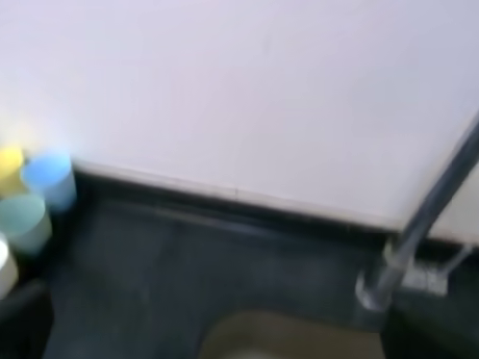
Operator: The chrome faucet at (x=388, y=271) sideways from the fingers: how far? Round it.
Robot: right 8 inches
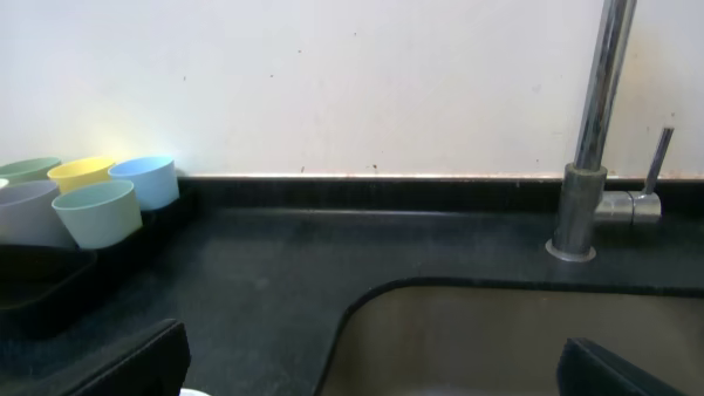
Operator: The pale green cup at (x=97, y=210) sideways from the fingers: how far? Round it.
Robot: left 11 inches
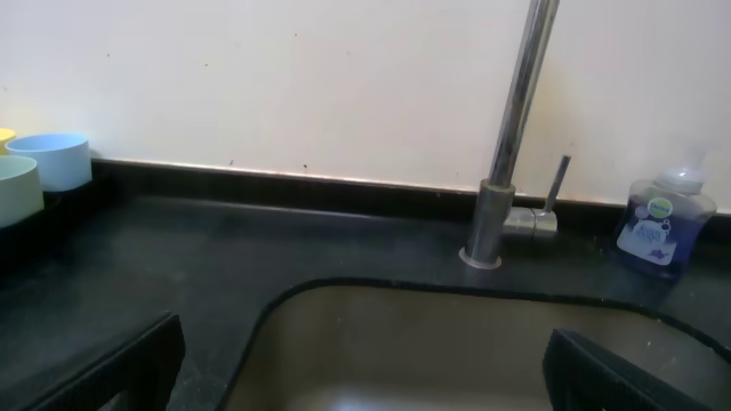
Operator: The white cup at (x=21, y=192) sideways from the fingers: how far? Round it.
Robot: left 13 inches
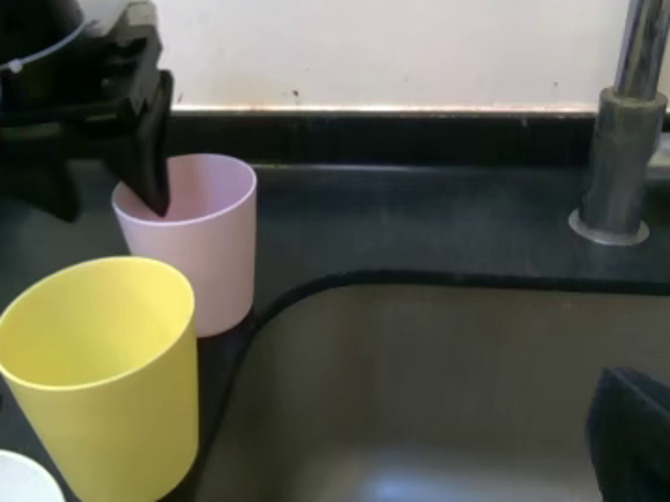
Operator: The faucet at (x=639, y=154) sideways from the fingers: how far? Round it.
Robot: right 8 inches
